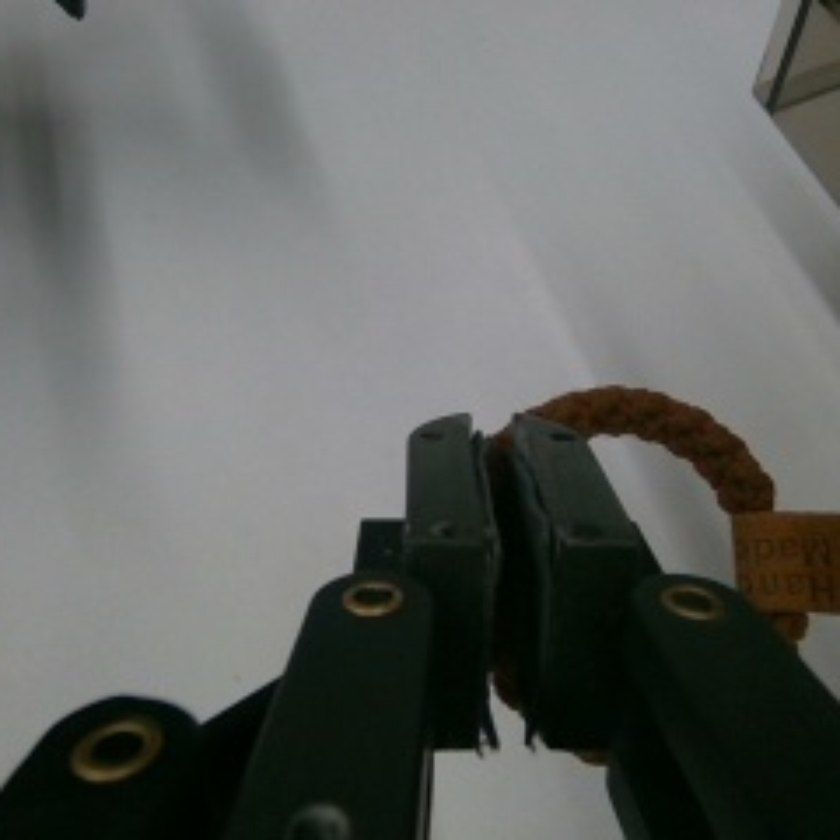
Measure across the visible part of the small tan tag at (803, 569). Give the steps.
True size ~ 1.2 cm
Edge pixels: (803, 512), (803, 617)
Size in pixels = 617 - 512 = 105 px
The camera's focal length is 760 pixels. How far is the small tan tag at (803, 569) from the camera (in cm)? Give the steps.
Depth = focal length * true size / size in pixels = 760 * 1.2 / 105 = 8.7 cm
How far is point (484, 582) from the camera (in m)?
0.076
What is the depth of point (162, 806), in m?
0.052
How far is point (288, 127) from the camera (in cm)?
26.9
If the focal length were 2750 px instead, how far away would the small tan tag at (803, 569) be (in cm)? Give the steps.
Depth = focal length * true size / size in pixels = 2750 * 1.2 / 105 = 31.4 cm
